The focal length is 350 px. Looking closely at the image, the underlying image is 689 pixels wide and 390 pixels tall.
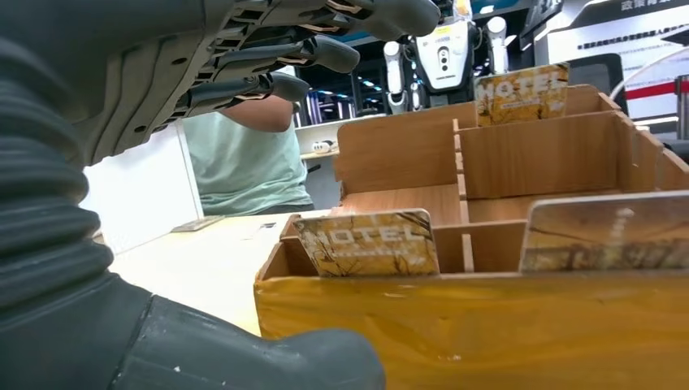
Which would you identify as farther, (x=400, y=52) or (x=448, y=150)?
(x=400, y=52)

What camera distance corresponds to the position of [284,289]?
0.167 m

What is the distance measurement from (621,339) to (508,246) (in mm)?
52

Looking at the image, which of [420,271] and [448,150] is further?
[448,150]

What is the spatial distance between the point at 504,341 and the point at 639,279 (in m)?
0.052

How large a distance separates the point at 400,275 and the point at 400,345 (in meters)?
0.031

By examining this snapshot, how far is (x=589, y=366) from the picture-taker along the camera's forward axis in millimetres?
134

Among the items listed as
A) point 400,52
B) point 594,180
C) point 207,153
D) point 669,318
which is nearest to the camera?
point 669,318

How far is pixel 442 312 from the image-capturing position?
0.479ft

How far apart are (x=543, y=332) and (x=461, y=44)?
2330 millimetres

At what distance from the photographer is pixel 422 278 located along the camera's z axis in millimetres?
147

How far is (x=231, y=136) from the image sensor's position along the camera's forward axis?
986mm

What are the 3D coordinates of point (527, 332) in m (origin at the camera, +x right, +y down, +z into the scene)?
(0.072, 0.053, 0.138)

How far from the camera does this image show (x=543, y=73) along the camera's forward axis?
0.217 m

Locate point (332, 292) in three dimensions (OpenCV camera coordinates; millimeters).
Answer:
(-5, 42, 159)

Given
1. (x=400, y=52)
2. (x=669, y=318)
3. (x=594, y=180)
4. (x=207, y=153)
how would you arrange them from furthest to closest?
(x=400, y=52) → (x=207, y=153) → (x=594, y=180) → (x=669, y=318)

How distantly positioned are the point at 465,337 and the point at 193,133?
101.3 cm

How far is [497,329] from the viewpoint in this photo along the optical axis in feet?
0.461

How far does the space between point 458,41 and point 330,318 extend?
233.8 centimetres

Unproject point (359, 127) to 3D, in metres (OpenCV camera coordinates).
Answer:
(0.013, -0.060, 0.297)

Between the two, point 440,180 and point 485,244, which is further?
point 440,180

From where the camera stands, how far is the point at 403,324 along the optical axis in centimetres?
15.2

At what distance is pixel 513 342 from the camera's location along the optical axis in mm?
140
